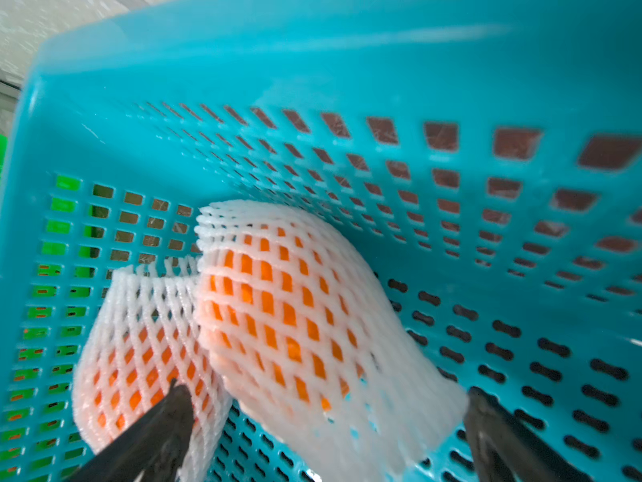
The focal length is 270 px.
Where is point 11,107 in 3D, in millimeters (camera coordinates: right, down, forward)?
(-470, -189, 418)

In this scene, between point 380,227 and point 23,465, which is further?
point 23,465

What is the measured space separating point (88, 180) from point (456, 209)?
0.165 metres

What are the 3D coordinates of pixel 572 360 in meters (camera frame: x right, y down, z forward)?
(0.089, 0.039, 0.094)

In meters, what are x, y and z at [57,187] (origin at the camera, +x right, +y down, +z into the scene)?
(-0.125, -0.024, 0.130)

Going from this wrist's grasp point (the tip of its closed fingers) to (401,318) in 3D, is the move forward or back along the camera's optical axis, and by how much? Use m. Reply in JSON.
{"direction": "forward", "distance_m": 0.031}

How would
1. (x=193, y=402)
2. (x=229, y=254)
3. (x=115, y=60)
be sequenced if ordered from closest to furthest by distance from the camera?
(x=115, y=60), (x=229, y=254), (x=193, y=402)

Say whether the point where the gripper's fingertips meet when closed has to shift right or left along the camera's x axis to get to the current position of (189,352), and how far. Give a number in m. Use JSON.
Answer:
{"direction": "left", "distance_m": 0.063}

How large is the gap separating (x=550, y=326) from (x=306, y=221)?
0.098m

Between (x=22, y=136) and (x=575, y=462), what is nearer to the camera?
(x=575, y=462)

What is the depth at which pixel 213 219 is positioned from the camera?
0.124m

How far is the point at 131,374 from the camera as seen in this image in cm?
12.4

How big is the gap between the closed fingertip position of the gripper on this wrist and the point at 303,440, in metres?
0.014

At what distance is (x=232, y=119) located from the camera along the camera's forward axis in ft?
0.254

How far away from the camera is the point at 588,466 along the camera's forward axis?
0.090 m

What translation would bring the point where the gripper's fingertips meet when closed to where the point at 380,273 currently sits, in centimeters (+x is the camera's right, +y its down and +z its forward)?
(2.7, -3.6, 3.7)

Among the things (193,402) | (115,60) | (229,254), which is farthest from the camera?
(193,402)

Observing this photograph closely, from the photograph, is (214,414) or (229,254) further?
(214,414)

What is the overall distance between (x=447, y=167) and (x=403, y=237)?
5.2 cm

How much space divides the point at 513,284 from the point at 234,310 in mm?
99

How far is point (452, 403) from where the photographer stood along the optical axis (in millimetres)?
89

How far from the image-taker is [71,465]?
0.165m

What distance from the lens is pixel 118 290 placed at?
5.28 inches

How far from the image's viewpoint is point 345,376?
8.9 cm

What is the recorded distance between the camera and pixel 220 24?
5.4 centimetres

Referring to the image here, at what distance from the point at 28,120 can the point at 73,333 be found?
104mm

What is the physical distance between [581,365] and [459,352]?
0.125 feet
